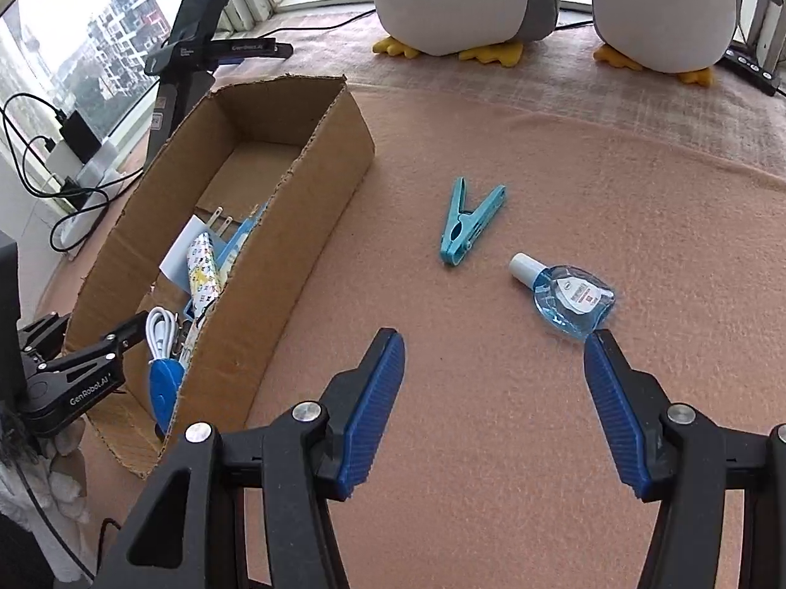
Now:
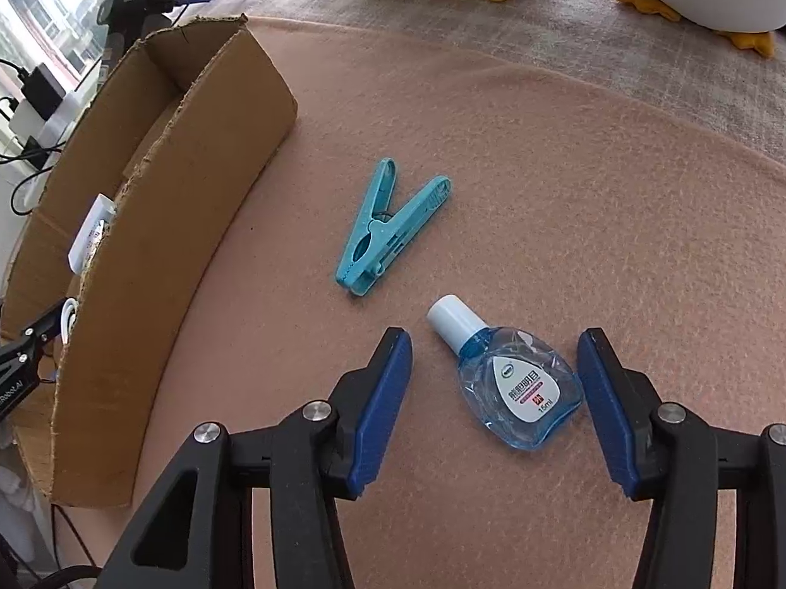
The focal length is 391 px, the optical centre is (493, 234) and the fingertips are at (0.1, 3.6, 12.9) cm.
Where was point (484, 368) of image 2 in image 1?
[552, 288]
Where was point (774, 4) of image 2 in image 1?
[707, 47]
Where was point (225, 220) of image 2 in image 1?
[330, 229]
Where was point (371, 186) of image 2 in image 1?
[454, 194]
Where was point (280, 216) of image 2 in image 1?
[378, 223]
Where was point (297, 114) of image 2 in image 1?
[375, 153]
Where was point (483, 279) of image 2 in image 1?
[537, 246]
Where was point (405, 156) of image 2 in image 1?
[469, 176]
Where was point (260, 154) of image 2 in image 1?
[352, 181]
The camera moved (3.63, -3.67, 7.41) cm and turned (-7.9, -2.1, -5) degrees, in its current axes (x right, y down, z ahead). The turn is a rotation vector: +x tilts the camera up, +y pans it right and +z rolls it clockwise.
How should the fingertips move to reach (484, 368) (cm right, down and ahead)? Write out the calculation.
Same point in image 1: (552, 288)
Lens distortion: small
Corrected for the turn = (552, 288) rotated by (7.9, 2.1, 5) degrees = (563, 239)
Disparity in y = 239 - 368 = -129 px
Pixels from centre = 239 - 234 = 5 px
Depth = (focal length * move down - pixels from centre * move ahead) / disparity = (391 * (-3.67) - 5 * 7.41) / (-129) = (-1434.97 - 37.05) / (-129) = -1472.02 / (-129) = 11.4 cm
Right of the camera ~ -0.3 cm
Down from the camera ~ 4.1 cm
Offset = (right, down, depth) - fingertips = (-0.3, 4.1, 11.4) - (0.1, 3.6, 12.9) = (-0.4, 0.5, -1.5) cm
Is that point where the fingertips would close? yes
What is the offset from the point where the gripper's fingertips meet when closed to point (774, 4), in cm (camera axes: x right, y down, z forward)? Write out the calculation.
Same point in image 1: (707, 47)
Lens distortion: too large to triangulate
Depth by eye ~ 14.2 cm
Right of the camera ~ 15.3 cm
Down from the camera ~ -12.5 cm
Offset = (right, down, depth) - fingertips = (15.3, -12.5, 14.2) - (0.1, 3.6, 12.9) = (15.2, -16.1, 1.3) cm
Is that point where the fingertips would close? no
